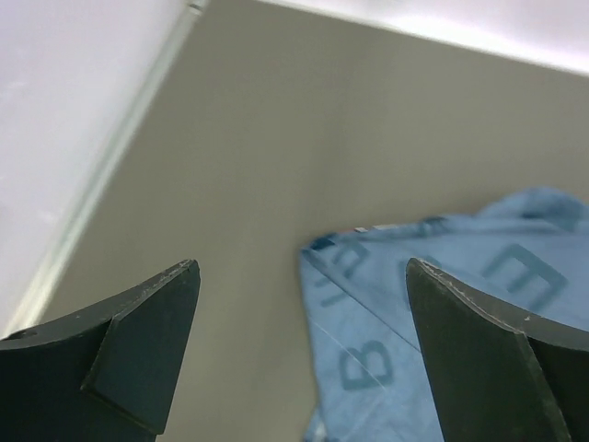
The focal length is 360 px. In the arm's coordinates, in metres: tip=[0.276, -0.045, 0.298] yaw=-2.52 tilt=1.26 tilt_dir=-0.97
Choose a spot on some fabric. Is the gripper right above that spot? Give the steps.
Fabric: at (520, 250)
Going straight down, the gripper lands at: (292, 334)
Gap right in the picture ≈ 0.215 m
Gap up in the picture ≈ 0.064 m
Picture right, in the arm's axes = (cos(yaw), sin(yaw)) = (cos(-2.52), sin(-2.52)) = (-0.813, -0.582)
Picture up, in the arm's axes = (-sin(yaw), cos(yaw)) = (0.582, -0.813)
Move = gap right × picture right + gap up × picture up = 0.215 × (-0.813, -0.582) + 0.064 × (0.582, -0.813) = (-0.138, -0.177) m
New position = tip + move = (0.276, -0.045) + (-0.138, -0.177) = (0.138, -0.222) m
Length of the move = √((-0.138)² + (-0.177)²) = 0.224 m
Lined up (within 0.02 m)? 0.224 ≥ 0.02, so no
